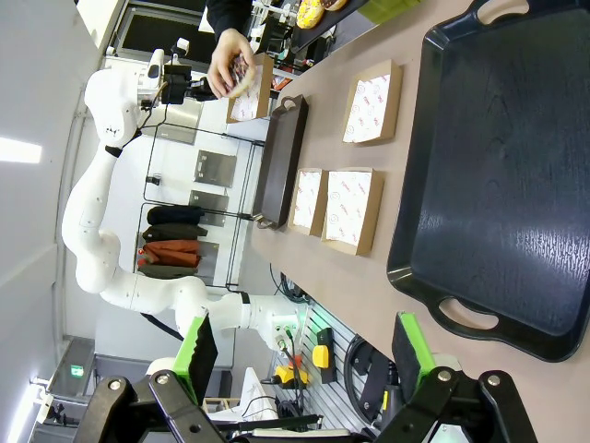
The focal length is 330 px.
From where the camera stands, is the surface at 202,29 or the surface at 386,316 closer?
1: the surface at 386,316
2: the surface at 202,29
1: the surface at 386,316

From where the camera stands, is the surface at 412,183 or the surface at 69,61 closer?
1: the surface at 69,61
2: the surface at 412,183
2: the surface at 412,183

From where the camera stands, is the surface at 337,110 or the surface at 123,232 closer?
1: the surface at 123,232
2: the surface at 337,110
2: the surface at 337,110

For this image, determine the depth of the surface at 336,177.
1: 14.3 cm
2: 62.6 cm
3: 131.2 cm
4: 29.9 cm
2: 62.6 cm

